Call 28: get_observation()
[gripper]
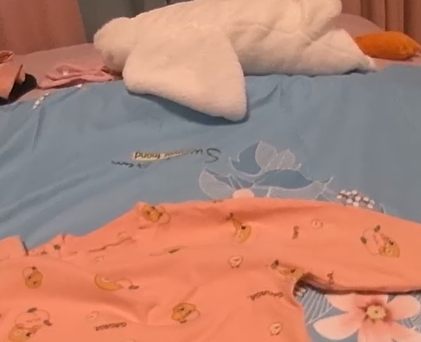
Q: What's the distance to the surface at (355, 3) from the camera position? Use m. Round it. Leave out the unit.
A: 1.23
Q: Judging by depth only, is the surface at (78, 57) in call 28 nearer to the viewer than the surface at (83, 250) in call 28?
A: Nope.
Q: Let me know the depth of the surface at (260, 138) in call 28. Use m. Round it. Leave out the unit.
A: 0.58
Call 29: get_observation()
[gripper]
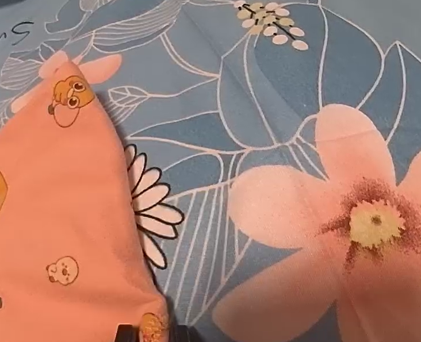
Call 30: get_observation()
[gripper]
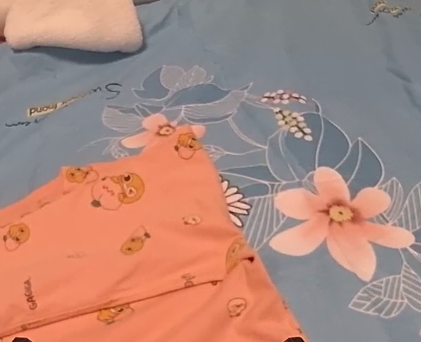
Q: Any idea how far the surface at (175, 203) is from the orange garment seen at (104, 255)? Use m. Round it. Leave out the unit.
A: 0.07
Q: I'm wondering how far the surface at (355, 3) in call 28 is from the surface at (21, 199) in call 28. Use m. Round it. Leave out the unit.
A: 1.35
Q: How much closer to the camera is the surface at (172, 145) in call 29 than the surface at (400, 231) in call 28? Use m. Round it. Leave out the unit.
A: 0.21
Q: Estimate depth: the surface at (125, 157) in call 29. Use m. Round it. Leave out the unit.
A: 0.15
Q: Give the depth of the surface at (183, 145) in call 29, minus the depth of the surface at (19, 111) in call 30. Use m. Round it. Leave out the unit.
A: -0.33
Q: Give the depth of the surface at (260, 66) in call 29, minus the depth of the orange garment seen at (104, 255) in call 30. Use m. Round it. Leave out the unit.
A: -0.08
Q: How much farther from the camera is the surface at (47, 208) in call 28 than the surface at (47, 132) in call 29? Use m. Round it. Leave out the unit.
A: 0.32
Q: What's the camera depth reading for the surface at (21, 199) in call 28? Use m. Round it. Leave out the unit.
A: 0.49
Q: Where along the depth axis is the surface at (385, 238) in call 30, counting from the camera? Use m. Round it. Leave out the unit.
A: 0.24
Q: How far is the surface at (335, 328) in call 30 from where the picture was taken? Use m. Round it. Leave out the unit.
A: 0.19
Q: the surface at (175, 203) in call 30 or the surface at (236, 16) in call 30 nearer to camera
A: surface at (175, 203) in call 30
